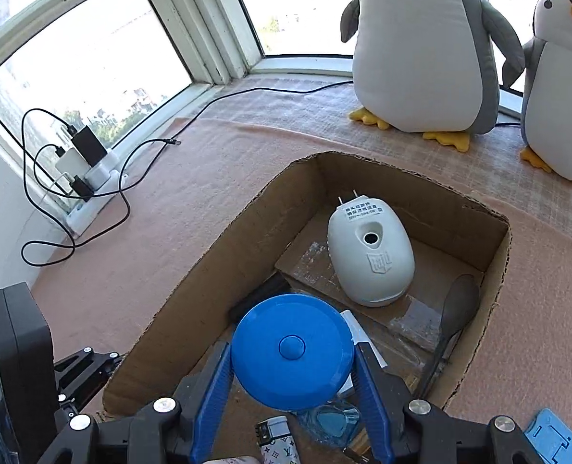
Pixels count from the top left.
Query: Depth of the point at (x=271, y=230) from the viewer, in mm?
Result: Maybe 237 mm.
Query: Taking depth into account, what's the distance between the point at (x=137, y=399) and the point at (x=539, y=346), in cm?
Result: Best guess: 30.4 cm.
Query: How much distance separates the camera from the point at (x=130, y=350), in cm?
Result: I'd say 17.0 cm.
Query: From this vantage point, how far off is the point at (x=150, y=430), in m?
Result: I'd estimate 0.058 m.
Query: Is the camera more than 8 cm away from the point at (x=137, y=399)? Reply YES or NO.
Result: YES.
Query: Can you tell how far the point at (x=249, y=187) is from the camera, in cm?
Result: Its depth is about 32.9 cm.
